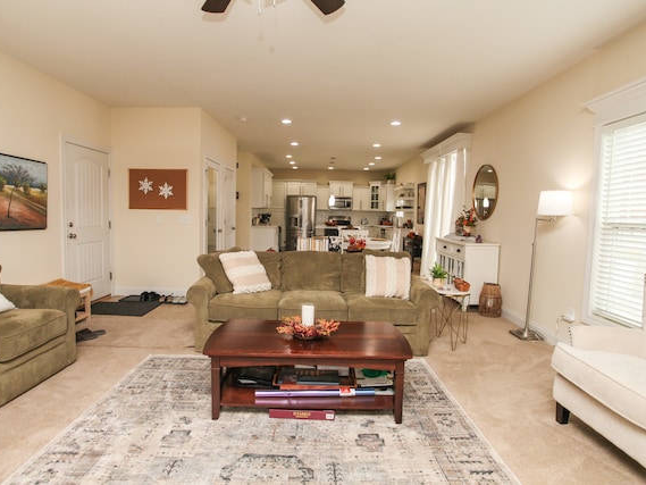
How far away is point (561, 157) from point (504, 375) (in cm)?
221

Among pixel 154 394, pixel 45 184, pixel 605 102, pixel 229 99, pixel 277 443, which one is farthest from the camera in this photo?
pixel 229 99

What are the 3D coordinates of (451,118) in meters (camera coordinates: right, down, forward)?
(1.83, -1.78, 5.27)

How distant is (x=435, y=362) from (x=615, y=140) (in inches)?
91.5

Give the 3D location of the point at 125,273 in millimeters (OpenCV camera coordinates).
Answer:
(-2867, 443, 5164)

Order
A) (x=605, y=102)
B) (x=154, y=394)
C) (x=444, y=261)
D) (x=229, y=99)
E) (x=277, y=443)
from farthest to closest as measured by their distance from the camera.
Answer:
(x=444, y=261) > (x=229, y=99) > (x=605, y=102) > (x=154, y=394) > (x=277, y=443)

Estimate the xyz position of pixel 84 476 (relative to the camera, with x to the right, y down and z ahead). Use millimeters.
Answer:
(-1079, 1057, 1605)

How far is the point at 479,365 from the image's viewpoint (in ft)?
10.0

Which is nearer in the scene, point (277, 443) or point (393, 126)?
point (277, 443)

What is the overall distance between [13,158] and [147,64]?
155 cm

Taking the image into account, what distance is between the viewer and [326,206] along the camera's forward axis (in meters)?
10.9

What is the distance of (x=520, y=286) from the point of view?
14.0 feet

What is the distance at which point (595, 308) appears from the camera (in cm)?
316

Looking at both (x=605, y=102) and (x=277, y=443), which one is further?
(x=605, y=102)

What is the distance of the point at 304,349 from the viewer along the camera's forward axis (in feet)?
6.89

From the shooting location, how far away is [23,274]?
358 centimetres

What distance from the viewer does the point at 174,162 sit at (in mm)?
5025

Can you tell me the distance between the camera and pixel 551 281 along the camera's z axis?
12.2ft

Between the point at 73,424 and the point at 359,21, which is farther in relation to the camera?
the point at 359,21

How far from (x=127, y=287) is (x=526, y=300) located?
5.21m

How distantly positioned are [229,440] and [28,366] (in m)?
1.52

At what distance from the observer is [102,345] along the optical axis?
3.20m

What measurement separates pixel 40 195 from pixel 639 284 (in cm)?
549
